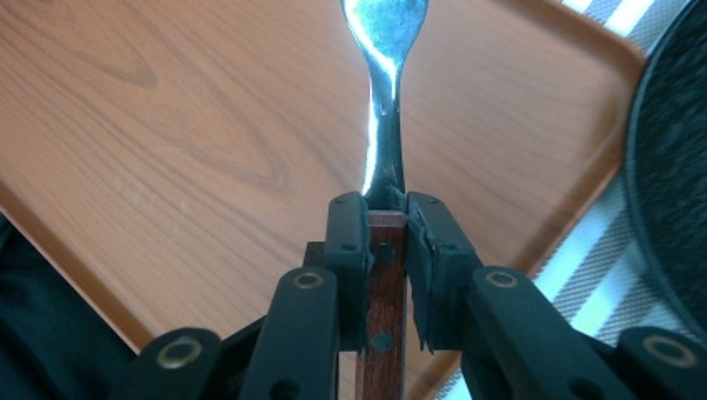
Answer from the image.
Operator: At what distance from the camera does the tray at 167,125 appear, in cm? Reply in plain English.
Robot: The scene depth at the tray at 167,125 is 21.5 cm.
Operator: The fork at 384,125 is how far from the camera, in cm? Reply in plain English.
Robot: Measured from the camera, the fork at 384,125 is 9.4 cm away.
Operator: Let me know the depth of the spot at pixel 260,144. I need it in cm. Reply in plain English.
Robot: The z-distance from the camera to the spot at pixel 260,144 is 20.2 cm.
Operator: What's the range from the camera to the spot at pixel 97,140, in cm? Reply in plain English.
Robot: The estimated depth of the spot at pixel 97,140 from the camera is 22.4 cm.
